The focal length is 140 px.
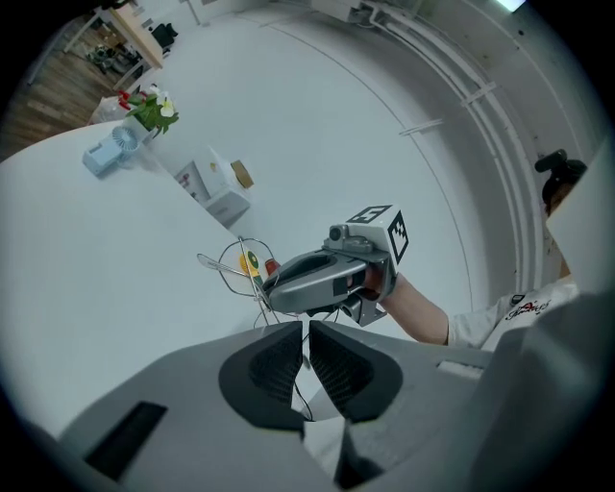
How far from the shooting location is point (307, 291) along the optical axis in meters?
0.12

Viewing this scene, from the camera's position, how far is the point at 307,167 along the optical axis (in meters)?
0.90

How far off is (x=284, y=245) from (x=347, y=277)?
31.84 inches

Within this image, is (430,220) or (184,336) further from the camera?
(430,220)

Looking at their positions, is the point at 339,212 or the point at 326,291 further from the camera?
the point at 339,212

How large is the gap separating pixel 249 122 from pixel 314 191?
0.76m

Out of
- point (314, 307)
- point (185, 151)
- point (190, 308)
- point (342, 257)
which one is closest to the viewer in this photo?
point (314, 307)

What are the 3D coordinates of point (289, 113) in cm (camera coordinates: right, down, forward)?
(-13.0, -101.3, 86.1)

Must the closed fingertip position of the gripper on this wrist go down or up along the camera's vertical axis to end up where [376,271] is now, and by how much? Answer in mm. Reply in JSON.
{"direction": "up", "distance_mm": 27}

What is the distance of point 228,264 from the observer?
41.7cm

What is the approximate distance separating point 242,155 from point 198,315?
41.20 inches

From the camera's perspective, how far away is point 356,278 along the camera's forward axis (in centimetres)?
15.3

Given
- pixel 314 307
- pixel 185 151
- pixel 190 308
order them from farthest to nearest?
pixel 185 151 > pixel 190 308 > pixel 314 307

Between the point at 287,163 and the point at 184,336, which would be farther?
the point at 287,163

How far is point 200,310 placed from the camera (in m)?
0.23

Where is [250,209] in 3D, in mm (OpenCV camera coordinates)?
(-371, -251, 901)

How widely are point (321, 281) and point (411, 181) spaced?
1257 millimetres

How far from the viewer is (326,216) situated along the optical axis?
923 mm

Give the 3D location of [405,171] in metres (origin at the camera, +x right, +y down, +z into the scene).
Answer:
(0.754, -0.591, 0.920)

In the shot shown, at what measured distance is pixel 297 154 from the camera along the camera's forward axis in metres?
0.89

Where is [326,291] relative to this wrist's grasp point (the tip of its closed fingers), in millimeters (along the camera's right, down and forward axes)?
(10, -14, 19)

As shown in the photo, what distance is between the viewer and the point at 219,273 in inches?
13.88

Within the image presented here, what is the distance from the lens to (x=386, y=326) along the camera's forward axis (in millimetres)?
790

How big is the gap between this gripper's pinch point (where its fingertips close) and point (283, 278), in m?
0.06

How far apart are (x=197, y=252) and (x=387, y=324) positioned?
1.03 metres

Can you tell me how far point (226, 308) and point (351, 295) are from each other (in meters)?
0.29

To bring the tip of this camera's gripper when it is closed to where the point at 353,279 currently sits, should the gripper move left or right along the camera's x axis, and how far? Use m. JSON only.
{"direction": "right", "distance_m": 0.042}
